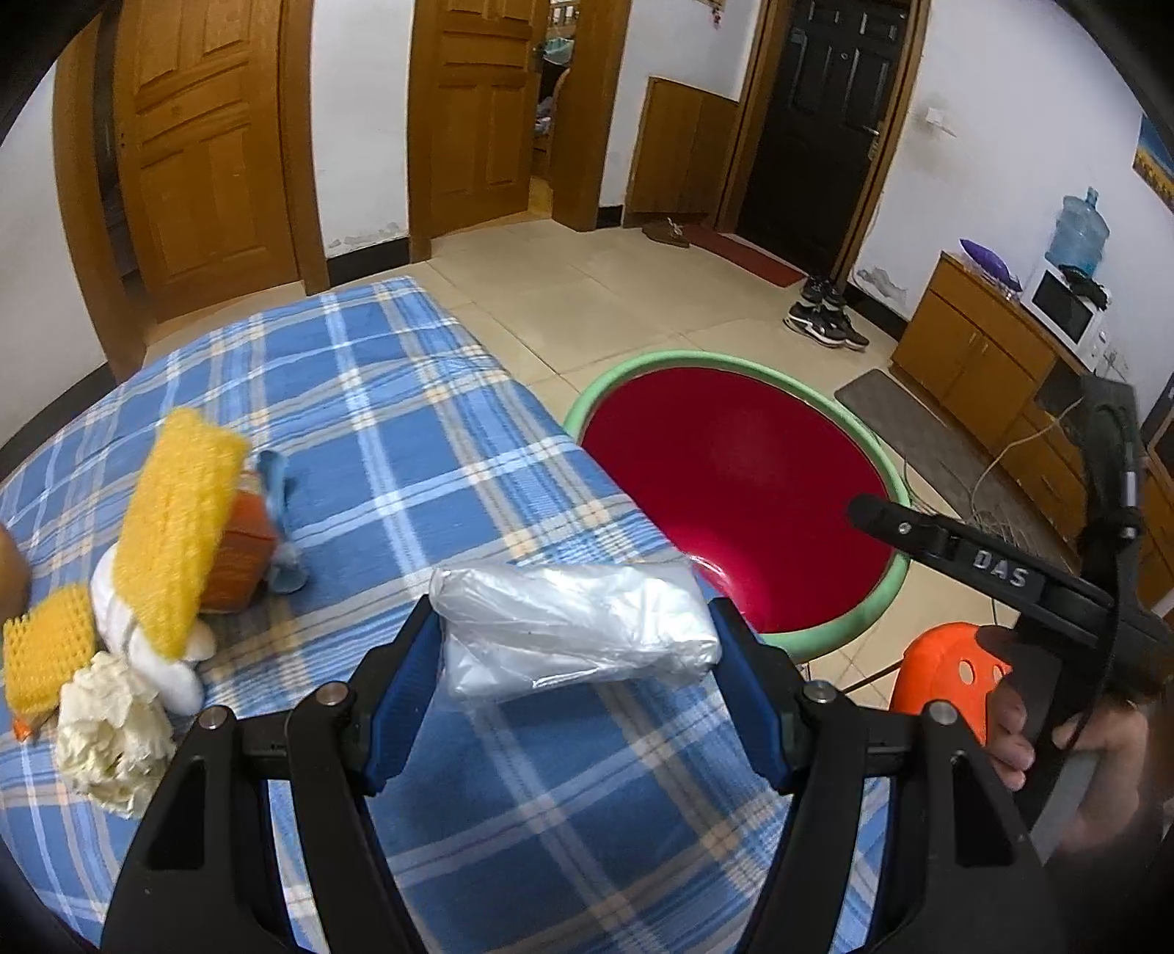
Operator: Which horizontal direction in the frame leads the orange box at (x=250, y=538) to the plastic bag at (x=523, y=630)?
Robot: right
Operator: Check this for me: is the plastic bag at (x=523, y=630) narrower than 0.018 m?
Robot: no
